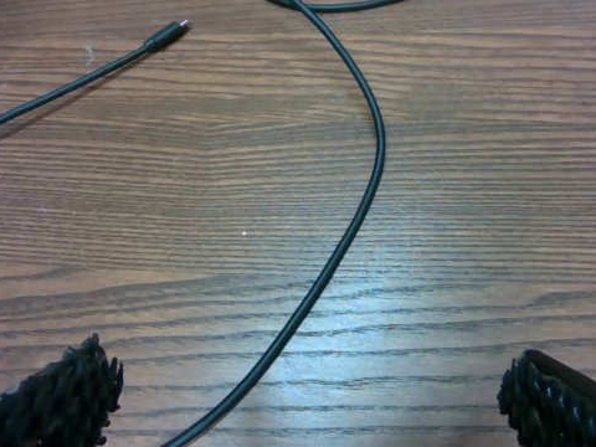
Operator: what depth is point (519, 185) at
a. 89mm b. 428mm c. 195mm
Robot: c
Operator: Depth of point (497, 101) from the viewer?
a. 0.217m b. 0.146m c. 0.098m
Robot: a
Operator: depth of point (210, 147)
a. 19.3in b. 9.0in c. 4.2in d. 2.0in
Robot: b
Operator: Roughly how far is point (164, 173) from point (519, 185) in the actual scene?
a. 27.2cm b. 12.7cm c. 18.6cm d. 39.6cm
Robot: c
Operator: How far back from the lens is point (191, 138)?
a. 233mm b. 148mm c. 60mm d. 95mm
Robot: a
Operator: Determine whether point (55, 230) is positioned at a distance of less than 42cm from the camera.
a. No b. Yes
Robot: b
